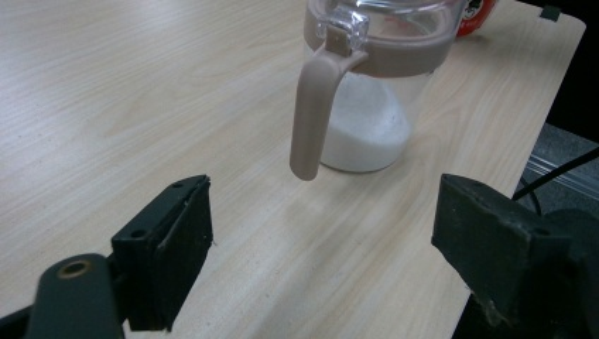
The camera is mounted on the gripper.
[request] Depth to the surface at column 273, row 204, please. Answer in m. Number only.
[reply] 0.188
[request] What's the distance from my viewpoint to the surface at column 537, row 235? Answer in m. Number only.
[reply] 0.063
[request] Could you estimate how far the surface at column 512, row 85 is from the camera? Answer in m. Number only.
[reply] 0.290
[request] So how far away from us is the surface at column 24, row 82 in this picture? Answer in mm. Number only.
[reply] 245
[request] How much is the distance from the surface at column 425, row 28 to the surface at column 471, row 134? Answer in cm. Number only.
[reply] 12.3
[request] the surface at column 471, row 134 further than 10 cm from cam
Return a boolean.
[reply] true
